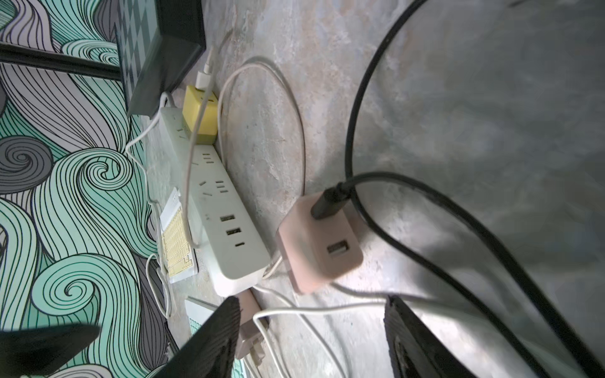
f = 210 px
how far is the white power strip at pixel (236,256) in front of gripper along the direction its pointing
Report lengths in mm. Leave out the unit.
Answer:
62
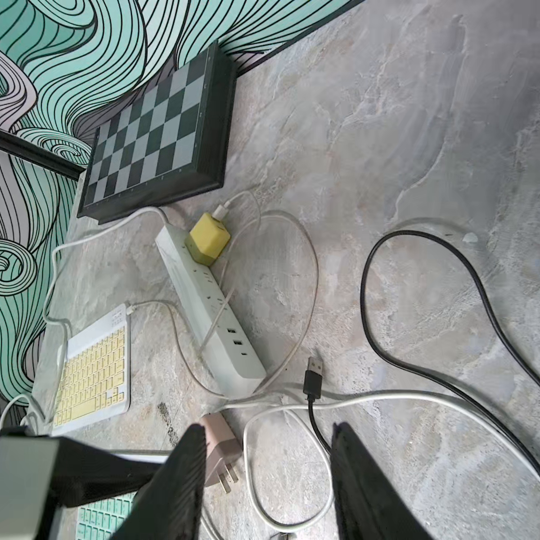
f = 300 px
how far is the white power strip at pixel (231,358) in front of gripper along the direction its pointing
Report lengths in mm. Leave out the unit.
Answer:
141
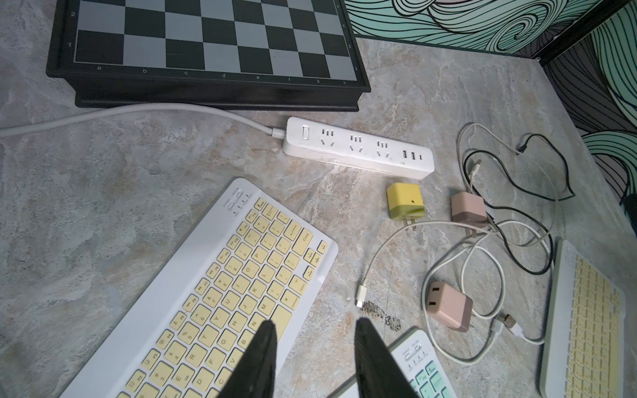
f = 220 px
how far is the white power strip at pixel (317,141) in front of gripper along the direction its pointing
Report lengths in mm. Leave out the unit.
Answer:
234
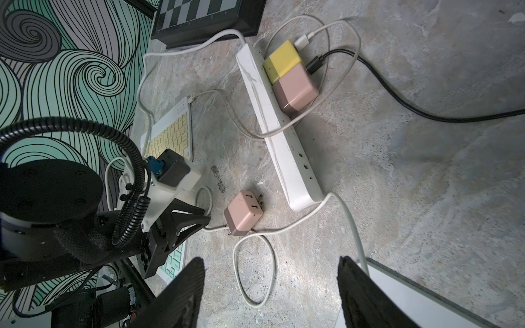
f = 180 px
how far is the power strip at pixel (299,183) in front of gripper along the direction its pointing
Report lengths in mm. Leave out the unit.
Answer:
90
